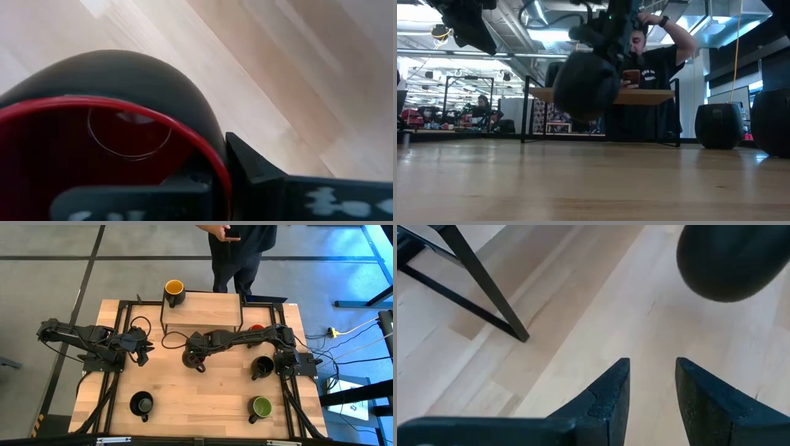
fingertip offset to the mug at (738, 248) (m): 0.08 right, 0.04 up and 0.11 forward
